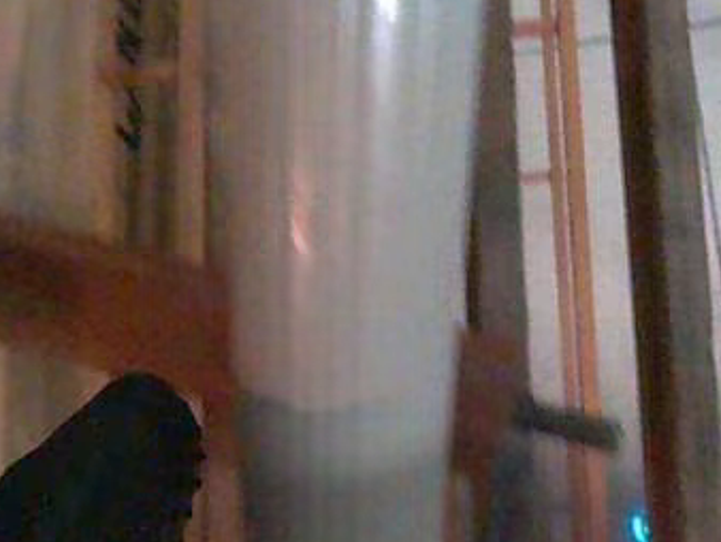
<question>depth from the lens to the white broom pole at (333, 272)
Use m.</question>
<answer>0.081 meters</answer>
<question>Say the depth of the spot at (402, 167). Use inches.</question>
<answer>3.2 inches</answer>
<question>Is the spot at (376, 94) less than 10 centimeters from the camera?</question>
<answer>Yep</answer>
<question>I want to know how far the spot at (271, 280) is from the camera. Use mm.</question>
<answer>83 millimeters</answer>
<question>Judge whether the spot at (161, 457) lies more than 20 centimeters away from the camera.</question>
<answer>Nope</answer>
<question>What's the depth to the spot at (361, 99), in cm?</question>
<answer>7.9 centimeters</answer>
